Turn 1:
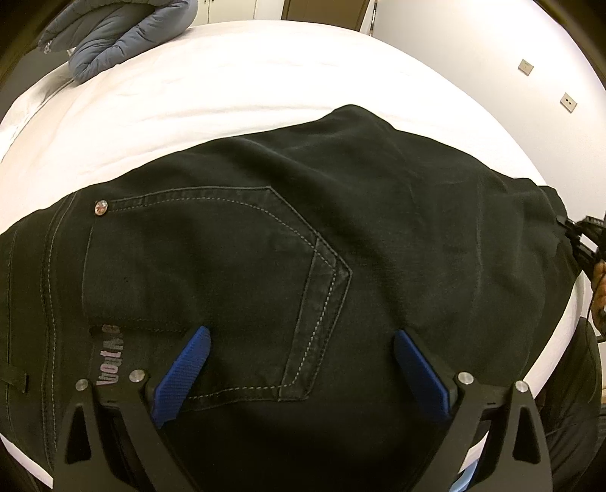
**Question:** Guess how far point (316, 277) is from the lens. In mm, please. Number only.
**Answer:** 125

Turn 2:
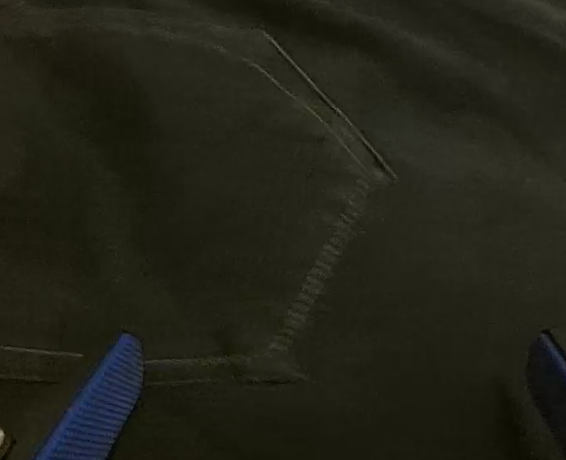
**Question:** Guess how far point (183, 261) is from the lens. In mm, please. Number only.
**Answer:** 139

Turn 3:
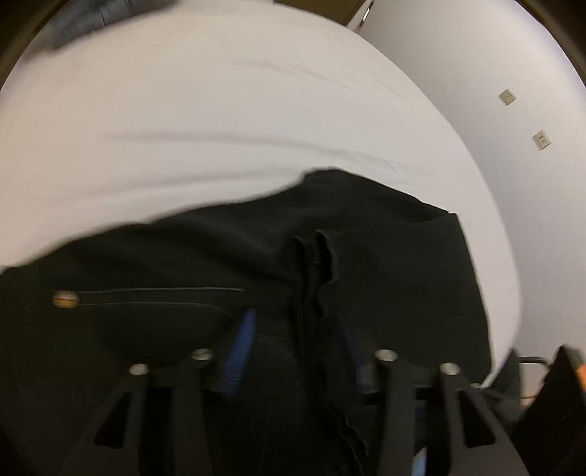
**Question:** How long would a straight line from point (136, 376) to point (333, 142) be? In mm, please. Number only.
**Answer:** 262

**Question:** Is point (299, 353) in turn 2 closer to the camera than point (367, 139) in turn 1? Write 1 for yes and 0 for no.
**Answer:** 1

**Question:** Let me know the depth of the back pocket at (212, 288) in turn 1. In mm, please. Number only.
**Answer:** 117

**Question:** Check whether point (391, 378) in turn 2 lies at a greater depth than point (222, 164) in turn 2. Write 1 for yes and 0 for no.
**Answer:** 0

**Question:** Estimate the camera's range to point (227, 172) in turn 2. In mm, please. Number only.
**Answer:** 151

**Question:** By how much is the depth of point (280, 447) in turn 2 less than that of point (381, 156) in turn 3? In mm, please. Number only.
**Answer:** 142

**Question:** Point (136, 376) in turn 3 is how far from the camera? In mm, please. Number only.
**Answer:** 63

